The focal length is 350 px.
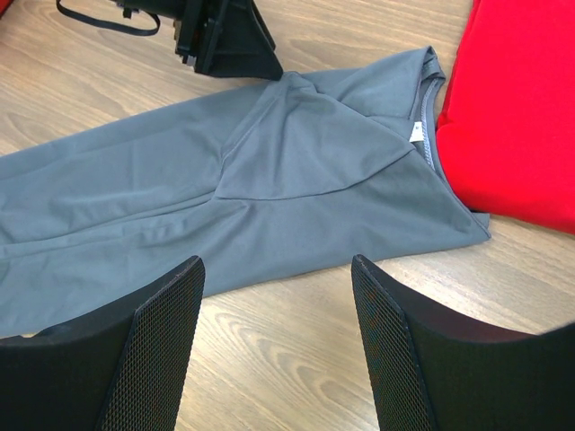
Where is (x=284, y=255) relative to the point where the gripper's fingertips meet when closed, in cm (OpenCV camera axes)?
(0.1, 1.4, 16.5)

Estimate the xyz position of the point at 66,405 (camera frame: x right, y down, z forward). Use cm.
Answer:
(-3.9, 3.3, 6.1)

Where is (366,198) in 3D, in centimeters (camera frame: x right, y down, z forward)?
(6.4, -1.6, 29.8)

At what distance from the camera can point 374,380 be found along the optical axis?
11.4 cm

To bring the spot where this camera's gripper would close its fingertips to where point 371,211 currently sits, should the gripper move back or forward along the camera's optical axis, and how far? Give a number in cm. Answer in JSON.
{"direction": "forward", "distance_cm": 14.7}

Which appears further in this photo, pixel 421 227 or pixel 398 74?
pixel 398 74

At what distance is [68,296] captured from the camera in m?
0.363

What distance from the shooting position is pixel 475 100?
0.932ft

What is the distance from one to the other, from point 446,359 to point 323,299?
0.250 m

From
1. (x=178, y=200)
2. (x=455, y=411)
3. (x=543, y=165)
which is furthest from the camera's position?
(x=178, y=200)

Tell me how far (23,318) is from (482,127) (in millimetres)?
479

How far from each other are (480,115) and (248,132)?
0.209 m

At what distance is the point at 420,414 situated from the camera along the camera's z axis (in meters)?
0.073

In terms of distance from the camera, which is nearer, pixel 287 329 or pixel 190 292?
pixel 190 292

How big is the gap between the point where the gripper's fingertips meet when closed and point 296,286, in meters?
0.170

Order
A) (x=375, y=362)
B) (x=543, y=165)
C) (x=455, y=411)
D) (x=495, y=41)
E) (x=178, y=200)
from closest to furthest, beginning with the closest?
(x=455, y=411) → (x=375, y=362) → (x=543, y=165) → (x=495, y=41) → (x=178, y=200)

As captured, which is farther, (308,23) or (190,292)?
(308,23)

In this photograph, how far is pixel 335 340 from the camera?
295mm

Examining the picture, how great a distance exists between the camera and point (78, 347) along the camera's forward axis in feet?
0.206

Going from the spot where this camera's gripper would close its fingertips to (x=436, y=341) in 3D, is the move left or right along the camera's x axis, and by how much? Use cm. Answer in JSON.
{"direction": "right", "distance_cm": 3.3}

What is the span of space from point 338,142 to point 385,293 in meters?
0.226

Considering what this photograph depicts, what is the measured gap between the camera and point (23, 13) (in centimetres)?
48.6

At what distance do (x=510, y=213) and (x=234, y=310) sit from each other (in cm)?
24.4

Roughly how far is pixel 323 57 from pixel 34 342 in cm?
36.1

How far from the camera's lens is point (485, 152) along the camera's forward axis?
0.881ft

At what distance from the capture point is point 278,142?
1.120ft

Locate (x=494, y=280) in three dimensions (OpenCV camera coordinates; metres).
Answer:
(0.163, 0.050, 0.278)
